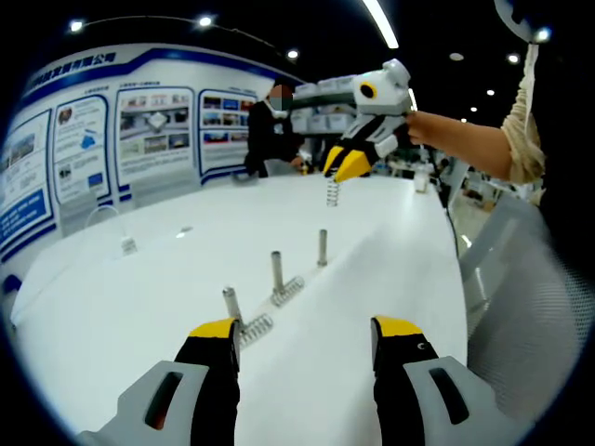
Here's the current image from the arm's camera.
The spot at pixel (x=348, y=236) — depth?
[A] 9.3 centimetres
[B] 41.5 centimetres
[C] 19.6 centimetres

[B] 41.5 centimetres

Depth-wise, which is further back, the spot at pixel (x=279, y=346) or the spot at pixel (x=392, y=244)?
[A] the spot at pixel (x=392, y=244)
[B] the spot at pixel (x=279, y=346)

[A] the spot at pixel (x=392, y=244)

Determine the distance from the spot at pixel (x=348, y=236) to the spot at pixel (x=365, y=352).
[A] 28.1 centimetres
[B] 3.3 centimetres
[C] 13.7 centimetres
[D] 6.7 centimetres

[A] 28.1 centimetres

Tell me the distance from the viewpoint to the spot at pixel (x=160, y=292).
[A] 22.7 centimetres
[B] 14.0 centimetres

[A] 22.7 centimetres

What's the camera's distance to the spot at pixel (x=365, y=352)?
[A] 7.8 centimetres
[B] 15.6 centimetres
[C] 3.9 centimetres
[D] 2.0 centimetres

[B] 15.6 centimetres

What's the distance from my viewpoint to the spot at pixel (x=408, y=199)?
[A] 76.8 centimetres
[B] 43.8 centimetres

[A] 76.8 centimetres

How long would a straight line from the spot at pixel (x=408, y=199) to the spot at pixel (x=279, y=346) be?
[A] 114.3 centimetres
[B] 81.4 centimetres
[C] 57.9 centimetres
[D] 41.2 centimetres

[B] 81.4 centimetres

